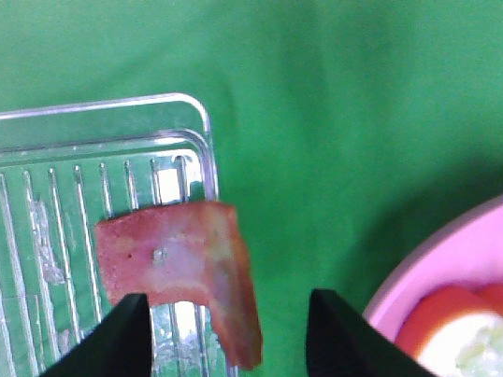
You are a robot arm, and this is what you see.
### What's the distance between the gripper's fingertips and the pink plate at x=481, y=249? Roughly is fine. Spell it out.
twelve centimetres

